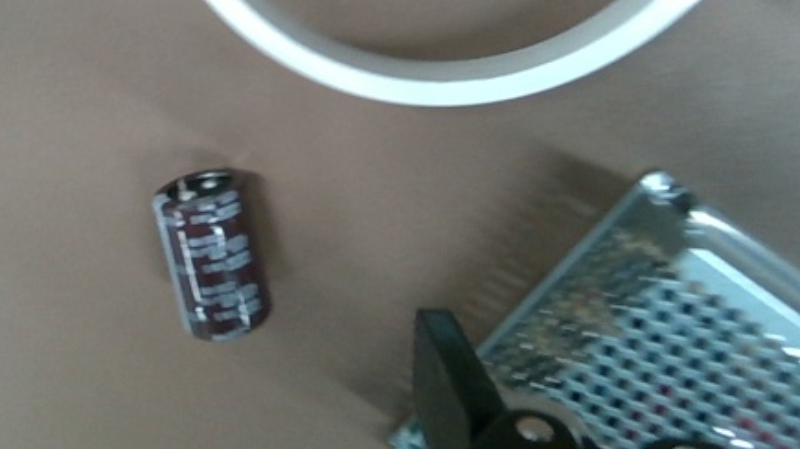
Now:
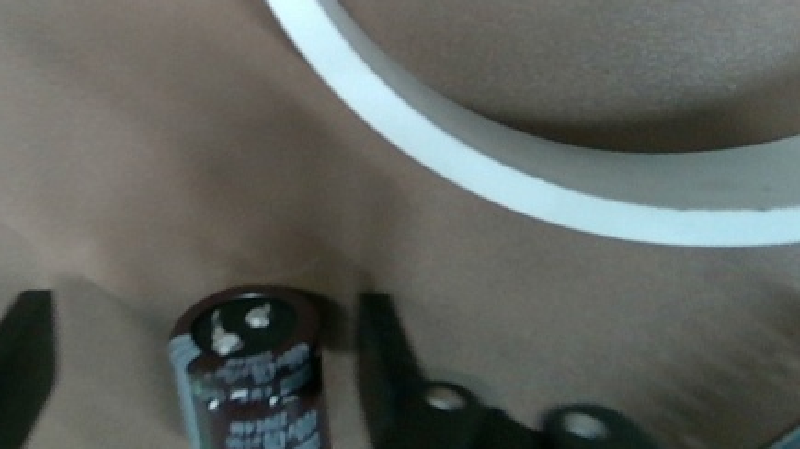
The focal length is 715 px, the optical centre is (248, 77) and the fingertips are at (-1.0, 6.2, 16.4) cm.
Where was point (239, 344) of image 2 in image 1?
[195, 195]
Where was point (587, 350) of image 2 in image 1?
[434, 201]
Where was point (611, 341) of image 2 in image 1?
[448, 193]
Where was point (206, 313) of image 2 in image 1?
[177, 183]
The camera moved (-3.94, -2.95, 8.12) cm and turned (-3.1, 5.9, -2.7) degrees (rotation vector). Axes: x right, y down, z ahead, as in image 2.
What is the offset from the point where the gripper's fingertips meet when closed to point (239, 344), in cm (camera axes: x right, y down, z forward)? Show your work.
Same point in image 1: (195, 195)
Lens distortion: small
With the camera's turn undone = (195, 195) rotated by (3.1, -5.9, 2.7) degrees = (116, 152)
Parallax in y = 152 − 344 = -192 px
Pixels from centre = 152 − 77 = 75 px
Depth = (focal length × move down − pixels from centre × move ahead) ÷ parallax = (715 × (-2.95) − 75 × 8.12) ÷ (-192) = (-2109.25 − 609) ÷ (-192) = -2718.25 ÷ (-192) = 14.2 cm
Right of the camera = (x − centre x) × depth ÷ focal length = (239 − 248) × 14.2 ÷ 715 = -0.2 cm
Down from the camera = (y − centre y) × depth ÷ focal length = (344 − 77) × 14.2 ÷ 715 = 5.3 cm
From the fingertips = (right, down, depth) − fingertips = (-0.2, 5.3, 14.2) − (-1.0, 6.2, 16.4) = (0.8, -0.9, -2.2) cm
Would closing now pinch that exact spot? maybe
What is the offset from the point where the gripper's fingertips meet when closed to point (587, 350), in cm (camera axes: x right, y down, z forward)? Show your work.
Same point in image 1: (434, 201)
Lens distortion: small
With the camera's turn undone = (434, 201) rotated by (3.1, -5.9, 2.7) degrees = (351, 166)
Parallax in x = 351 − 587 = -236 px
Pixels from centre = 351 − 248 = 103 px
Depth = (focal length × move right − pixels from centre × move ahead) ÷ parallax = (715 × (-3.94) − 103 × 8.12) ÷ (-236) = (-2817.1 − 836.36) ÷ (-236) = -3653.46 ÷ (-236) = 15.5 cm
Right of the camera = (x − centre x) × depth ÷ focal length = (587 − 248) × 15.5 ÷ 715 = 7.3 cm
Down from the camera = (y − centre y) × depth ÷ focal length = (350 − 77) × 15.5 ÷ 715 = 5.9 cm
From the fingertips = (right, down, depth) − fingertips = (7.3, 5.9, 15.5) − (-1.0, 6.2, 16.4) = (8.3, -0.3, -0.9) cm
Would closing now pinch that exact spot? no
